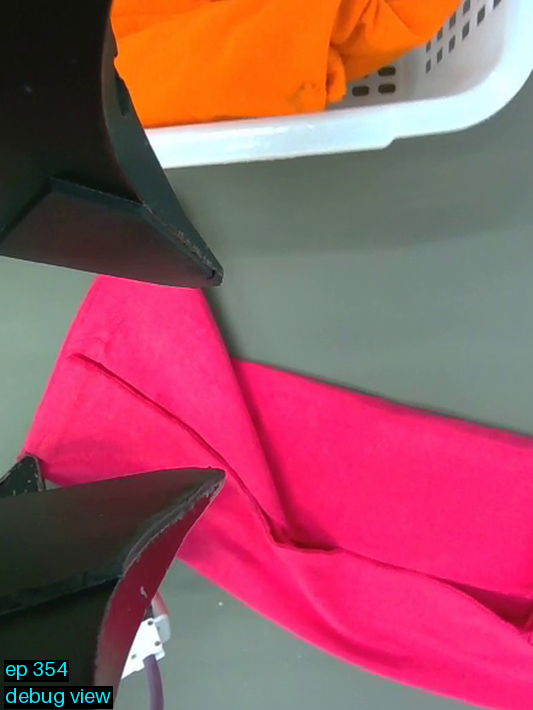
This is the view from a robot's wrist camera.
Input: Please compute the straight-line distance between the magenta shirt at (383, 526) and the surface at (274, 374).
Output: 14.0cm
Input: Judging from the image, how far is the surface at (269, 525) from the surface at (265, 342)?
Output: 13.7cm
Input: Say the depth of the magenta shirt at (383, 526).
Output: 35.0cm
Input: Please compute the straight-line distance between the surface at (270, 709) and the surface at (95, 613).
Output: 44.3cm
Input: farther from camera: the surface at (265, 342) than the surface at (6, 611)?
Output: yes
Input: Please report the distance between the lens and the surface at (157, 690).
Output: 41.5cm
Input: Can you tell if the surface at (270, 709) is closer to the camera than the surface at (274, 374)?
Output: no
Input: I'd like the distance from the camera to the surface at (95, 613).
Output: 5.9cm
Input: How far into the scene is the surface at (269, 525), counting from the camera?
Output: 35.4cm
